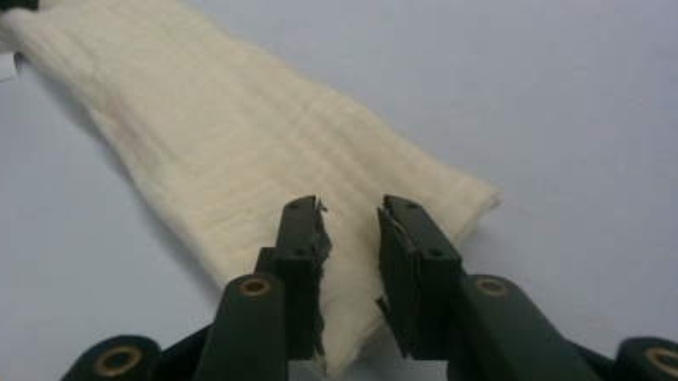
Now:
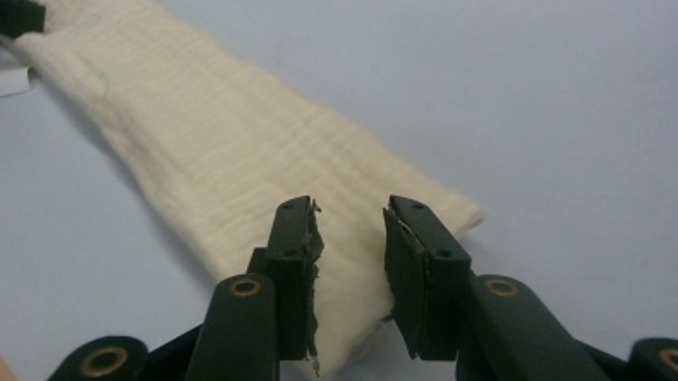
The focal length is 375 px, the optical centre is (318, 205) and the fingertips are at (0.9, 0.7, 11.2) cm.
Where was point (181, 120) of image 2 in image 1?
[175, 104]
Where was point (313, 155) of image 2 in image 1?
[314, 144]
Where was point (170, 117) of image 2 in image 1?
[164, 100]
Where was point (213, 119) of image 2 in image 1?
[208, 99]
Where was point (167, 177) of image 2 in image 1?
[159, 165]
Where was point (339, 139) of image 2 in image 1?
[339, 124]
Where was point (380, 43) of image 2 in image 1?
[384, 23]
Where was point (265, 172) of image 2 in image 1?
[265, 166]
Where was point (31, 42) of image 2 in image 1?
[18, 19]
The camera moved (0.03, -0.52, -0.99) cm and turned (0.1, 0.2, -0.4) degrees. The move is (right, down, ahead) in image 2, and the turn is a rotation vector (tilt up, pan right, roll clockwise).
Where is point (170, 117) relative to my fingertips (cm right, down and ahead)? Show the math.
Same point in image 1: (164, 100)
Lens distortion: small
Without the rotation = (164, 100) rotated by (-0.1, -0.2, 0.4) degrees = (163, 99)
Shift in y = 99 − 117 = -18 px
Pixels from centre = 99 − 205 = -106 px
Depth = (focal length × move down − pixels from centre × move ahead) ÷ shift = (375 × (-0.52) − (-106) × (-0.99)) ÷ (-18) = (-195 − 104.94) ÷ (-18) = -299.94 ÷ (-18) = 16.7 cm
Right of the camera = (x − centre x) × depth ÷ focal length = (170 − 318) × 16.7 ÷ 375 = -6.6 cm
Down from the camera = (y − centre y) × depth ÷ focal length = (117 − 205) × 16.7 ÷ 375 = -3.9 cm
From the fingertips = (right, down, depth) − fingertips = (-6.6, -3.9, 16.7) − (0.9, 0.7, 11.2) = (-7.5, -4.6, 5.5) cm
Would closing now pinch that exact spot? no
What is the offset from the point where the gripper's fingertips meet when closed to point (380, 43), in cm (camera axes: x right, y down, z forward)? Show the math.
Same point in image 1: (384, 23)
Lens distortion: small
Without the rotation = (384, 23) rotated by (-0.1, -0.2, 0.4) degrees = (384, 24)
Shift in y = 24 − 43 = -19 px
Pixels from centre = 24 − 205 = -181 px
Depth = (focal length × move down − pixels from centre × move ahead) ÷ shift = (375 × (-0.52) − (-181) × (-0.99)) ÷ (-19) = (-195 − 179.19) ÷ (-19) = -374.19 ÷ (-19) = 19.7 cm
Right of the camera = (x − centre x) × depth ÷ focal length = (380 − 318) × 19.7 ÷ 375 = 3.3 cm
Down from the camera = (y − centre y) × depth ÷ focal length = (43 − 205) × 19.7 ÷ 375 = -8.5 cm
From the fingertips = (right, down, depth) − fingertips = (3.3, -8.5, 19.7) − (0.9, 0.7, 11.2) = (2.4, -9.2, 8.5) cm
Would closing now pinch that exact spot? no
